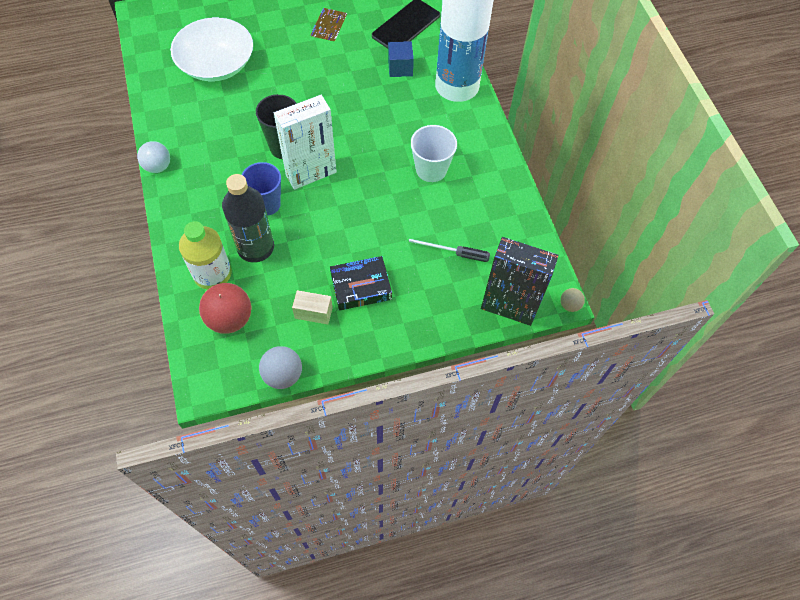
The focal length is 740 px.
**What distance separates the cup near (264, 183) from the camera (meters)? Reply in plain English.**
From the viewpoint of this photo, the cup near (264, 183) is 1.32 m away.

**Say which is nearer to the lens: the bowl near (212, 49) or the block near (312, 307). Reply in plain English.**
From the camera's viewpoint, the closer of the bowl near (212, 49) and the block near (312, 307) is the block.

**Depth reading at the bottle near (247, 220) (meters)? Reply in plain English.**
The depth at the bottle near (247, 220) is 1.16 m.

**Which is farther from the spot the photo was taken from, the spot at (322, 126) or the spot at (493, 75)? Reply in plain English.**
Between the spot at (493, 75) and the spot at (322, 126), the one that lies farther from the camera is the spot at (493, 75).

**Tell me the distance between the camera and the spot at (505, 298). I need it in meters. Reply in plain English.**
The camera sees the spot at (505, 298) at a depth of 1.18 m.

